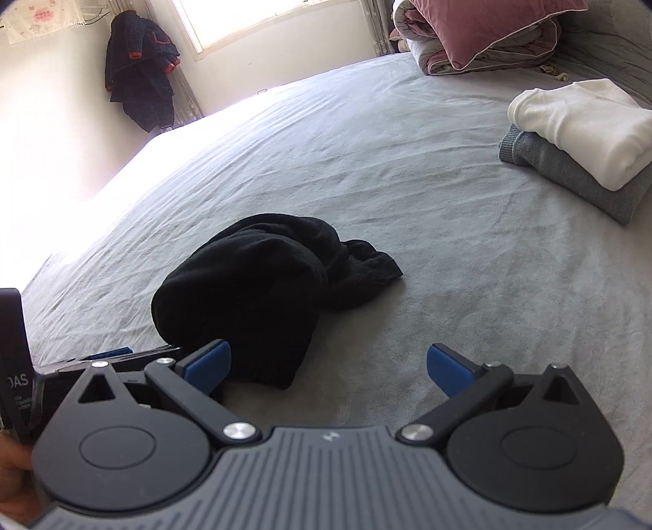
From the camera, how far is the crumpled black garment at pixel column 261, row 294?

The depth of the crumpled black garment at pixel column 261, row 294 is 19 centimeters.

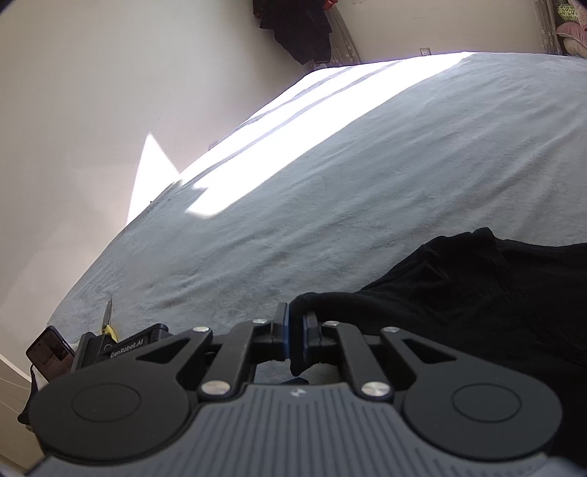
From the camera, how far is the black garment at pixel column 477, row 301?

The depth of the black garment at pixel column 477, row 301 is 17 centimeters.

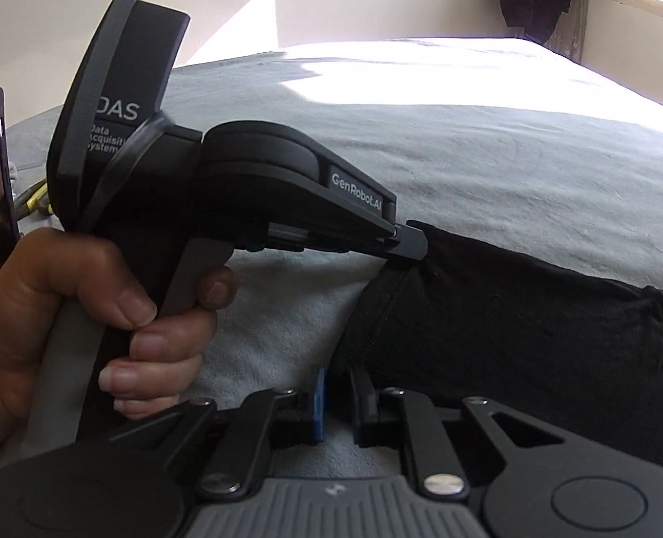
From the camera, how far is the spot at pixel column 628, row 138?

The depth of the spot at pixel column 628, row 138 is 43 centimeters.

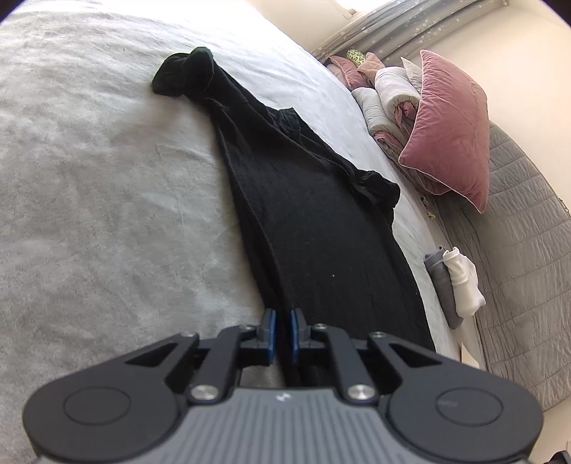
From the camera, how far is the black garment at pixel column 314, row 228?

The depth of the black garment at pixel column 314, row 228 is 25 centimeters.

